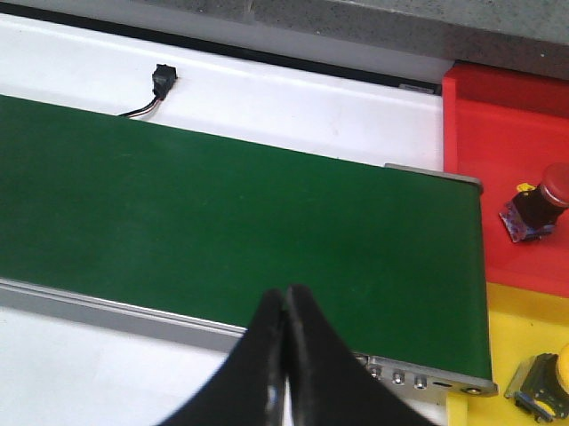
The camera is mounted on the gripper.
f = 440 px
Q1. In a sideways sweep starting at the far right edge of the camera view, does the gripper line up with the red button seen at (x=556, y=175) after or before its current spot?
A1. Before

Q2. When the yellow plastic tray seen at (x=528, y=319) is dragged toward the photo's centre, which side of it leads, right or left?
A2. Left

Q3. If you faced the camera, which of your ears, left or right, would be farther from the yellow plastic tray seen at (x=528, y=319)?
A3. Right

